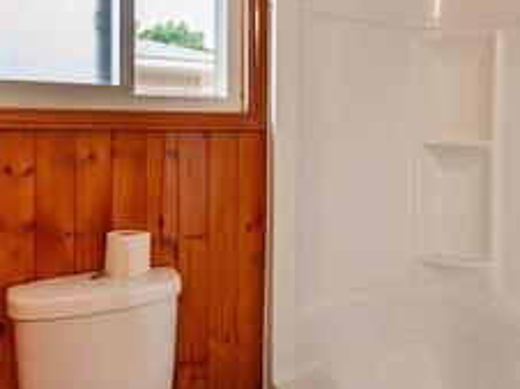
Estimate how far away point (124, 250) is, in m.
1.316
